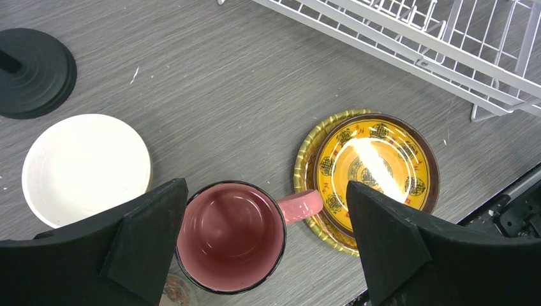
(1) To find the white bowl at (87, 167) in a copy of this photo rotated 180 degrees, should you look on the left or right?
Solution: right
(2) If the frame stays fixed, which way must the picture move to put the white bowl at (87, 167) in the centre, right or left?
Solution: right
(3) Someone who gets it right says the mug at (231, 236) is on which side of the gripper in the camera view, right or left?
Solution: left
